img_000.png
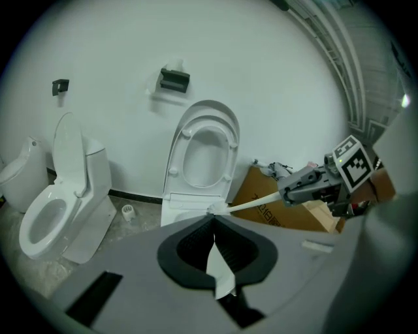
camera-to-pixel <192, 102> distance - 59.7 cm
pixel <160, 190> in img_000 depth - 86.1 cm
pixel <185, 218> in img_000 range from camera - 50.7 cm
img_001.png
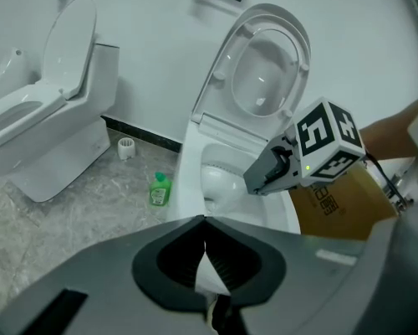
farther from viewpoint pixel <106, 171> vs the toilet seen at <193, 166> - Pixel <106, 171>
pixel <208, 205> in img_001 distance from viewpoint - 57.7 cm
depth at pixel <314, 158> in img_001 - 13.1 cm
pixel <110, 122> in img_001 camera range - 77.1 cm
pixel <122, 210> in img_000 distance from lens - 62.7 cm
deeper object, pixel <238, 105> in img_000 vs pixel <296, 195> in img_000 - Pixel <238, 105> in img_000
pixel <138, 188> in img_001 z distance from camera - 62.0 cm
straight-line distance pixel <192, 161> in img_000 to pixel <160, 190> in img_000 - 56.3 cm
